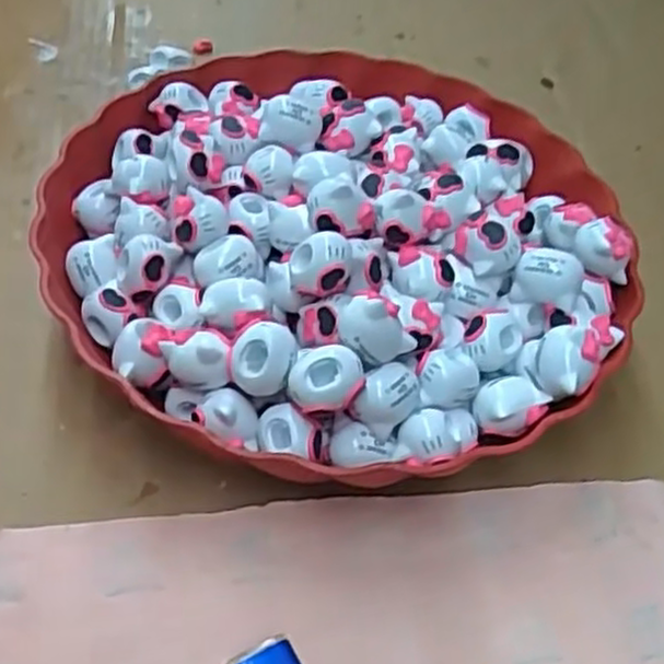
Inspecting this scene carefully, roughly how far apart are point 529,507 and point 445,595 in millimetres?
53

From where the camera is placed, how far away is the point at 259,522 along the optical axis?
0.996 feet

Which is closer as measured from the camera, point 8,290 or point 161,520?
point 161,520

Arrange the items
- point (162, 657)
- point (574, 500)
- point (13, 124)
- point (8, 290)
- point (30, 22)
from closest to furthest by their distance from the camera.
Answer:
point (162, 657) < point (574, 500) < point (8, 290) < point (13, 124) < point (30, 22)

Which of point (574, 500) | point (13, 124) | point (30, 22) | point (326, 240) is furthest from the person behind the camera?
point (30, 22)

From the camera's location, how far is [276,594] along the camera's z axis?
0.932 ft

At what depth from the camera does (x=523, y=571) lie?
306mm

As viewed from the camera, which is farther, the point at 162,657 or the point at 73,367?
the point at 73,367

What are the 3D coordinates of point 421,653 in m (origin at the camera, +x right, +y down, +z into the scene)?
(0.030, 0.108, 0.278)

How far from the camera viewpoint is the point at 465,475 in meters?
0.322

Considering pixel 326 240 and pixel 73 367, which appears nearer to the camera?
pixel 326 240

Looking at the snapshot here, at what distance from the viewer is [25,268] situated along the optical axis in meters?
0.373

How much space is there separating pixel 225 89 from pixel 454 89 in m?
0.115

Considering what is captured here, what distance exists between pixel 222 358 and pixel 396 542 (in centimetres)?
9.2

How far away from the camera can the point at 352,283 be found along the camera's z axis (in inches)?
12.15

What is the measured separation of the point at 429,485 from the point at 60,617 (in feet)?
0.462

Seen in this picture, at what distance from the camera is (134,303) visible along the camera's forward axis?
32.1cm

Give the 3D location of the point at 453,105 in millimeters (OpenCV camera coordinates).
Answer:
(60, -111, 416)

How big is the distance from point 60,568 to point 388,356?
136 millimetres

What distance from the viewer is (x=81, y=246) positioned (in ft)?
1.091

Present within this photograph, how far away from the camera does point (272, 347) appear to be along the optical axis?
28.3 centimetres

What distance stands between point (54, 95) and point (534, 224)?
27.4cm

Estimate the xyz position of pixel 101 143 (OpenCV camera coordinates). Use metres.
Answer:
(-0.104, -0.085, 0.375)
